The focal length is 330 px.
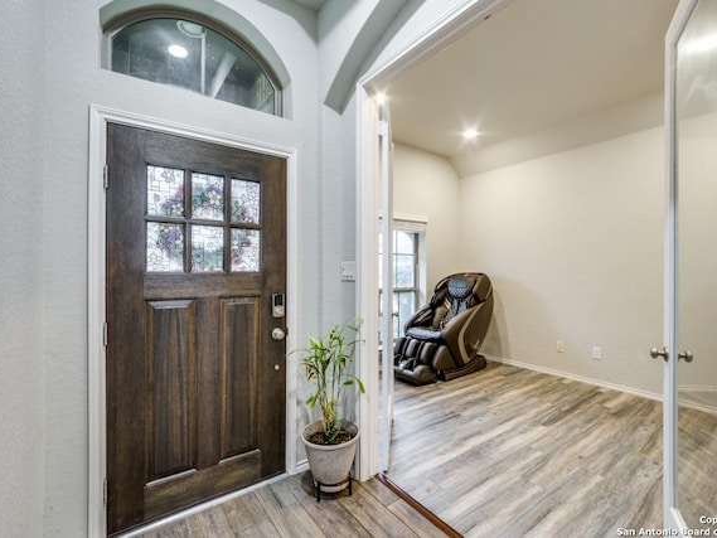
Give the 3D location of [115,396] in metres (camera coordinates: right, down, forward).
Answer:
(-1.08, 0.57, 1.55)

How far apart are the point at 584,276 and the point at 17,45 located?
4254mm

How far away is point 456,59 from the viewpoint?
8.05ft

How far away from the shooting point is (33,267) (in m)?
1.26

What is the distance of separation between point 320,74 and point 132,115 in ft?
3.43

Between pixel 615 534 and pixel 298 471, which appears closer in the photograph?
pixel 615 534

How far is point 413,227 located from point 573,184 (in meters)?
1.84

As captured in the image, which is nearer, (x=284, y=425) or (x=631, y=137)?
(x=284, y=425)

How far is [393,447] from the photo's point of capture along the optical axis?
2272 mm

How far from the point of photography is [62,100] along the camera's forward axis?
4.71 feet

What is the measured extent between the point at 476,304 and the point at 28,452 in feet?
12.0

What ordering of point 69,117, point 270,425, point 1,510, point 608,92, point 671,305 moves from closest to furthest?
point 1,510, point 671,305, point 69,117, point 270,425, point 608,92

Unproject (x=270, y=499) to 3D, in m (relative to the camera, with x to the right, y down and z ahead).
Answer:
(-0.46, 1.21, 1.77)

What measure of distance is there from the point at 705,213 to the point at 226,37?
236 cm

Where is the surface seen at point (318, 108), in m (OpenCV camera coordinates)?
(-0.24, -0.99, 2.07)

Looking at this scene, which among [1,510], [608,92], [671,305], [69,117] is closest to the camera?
[1,510]

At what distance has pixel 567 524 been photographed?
5.02ft

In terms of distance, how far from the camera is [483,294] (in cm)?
389

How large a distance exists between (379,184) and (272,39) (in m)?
1.01

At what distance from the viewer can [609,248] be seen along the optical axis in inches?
128

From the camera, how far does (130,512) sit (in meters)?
1.57

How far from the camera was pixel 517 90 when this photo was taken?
283 cm

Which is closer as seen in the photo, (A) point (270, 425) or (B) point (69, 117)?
(B) point (69, 117)
